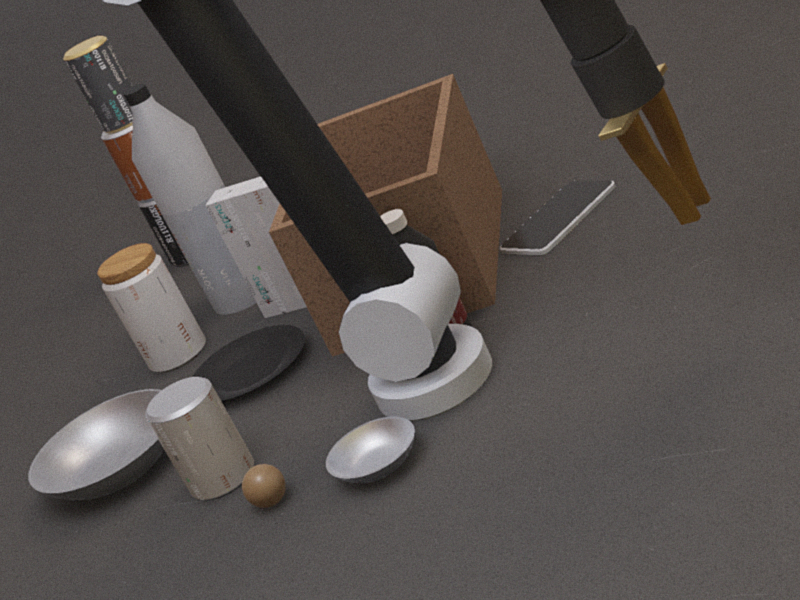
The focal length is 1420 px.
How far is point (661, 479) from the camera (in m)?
1.191
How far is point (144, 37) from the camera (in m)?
3.550
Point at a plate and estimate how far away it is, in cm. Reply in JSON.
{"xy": [251, 360], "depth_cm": 170.1}
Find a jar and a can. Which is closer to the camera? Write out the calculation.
Jar: pixel (151, 308), depth ≈ 173.3 cm
Can: pixel (101, 82), depth ≈ 194.7 cm
Comparison: 173.3 < 194.7
Closer: jar
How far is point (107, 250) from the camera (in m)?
2.273
